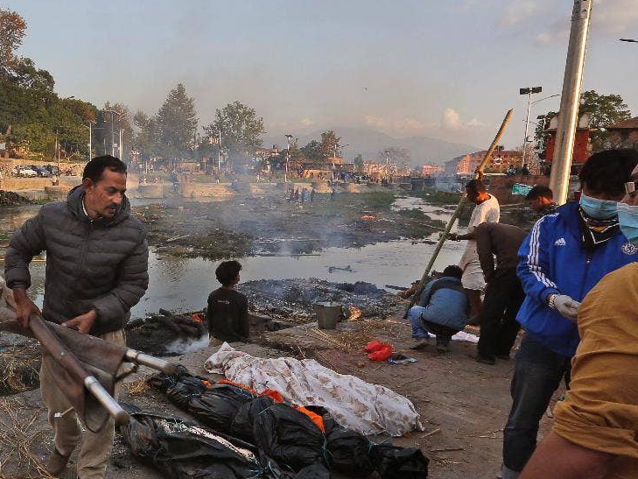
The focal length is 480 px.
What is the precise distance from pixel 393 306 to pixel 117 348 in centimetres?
899

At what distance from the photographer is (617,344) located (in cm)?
113

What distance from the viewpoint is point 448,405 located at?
453 cm

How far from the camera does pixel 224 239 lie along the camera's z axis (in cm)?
2101

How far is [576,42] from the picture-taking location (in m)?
6.14

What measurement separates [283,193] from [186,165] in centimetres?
2969

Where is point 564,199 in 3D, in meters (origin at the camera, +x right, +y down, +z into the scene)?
(3.21, -0.51, 6.54)

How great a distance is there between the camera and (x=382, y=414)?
394cm

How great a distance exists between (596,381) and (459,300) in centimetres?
479

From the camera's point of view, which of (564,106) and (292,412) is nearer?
(292,412)

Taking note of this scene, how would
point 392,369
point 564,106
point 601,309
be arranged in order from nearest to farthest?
1. point 601,309
2. point 392,369
3. point 564,106

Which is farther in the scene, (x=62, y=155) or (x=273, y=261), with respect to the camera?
(x=62, y=155)

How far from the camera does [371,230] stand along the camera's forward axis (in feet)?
90.3

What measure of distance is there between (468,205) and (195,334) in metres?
35.3

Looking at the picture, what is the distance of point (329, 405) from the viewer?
154 inches

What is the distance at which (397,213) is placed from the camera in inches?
1429

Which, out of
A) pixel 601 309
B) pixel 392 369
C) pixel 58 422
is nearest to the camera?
pixel 601 309

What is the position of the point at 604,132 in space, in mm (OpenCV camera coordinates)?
(19436, -7227, 34618)

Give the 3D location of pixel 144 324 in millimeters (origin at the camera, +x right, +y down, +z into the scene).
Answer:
(-3129, 1524, 8246)

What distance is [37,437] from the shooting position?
329 cm

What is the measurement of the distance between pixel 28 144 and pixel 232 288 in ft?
185

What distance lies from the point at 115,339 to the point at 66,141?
65.2 meters

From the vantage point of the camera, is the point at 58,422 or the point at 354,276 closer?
the point at 58,422
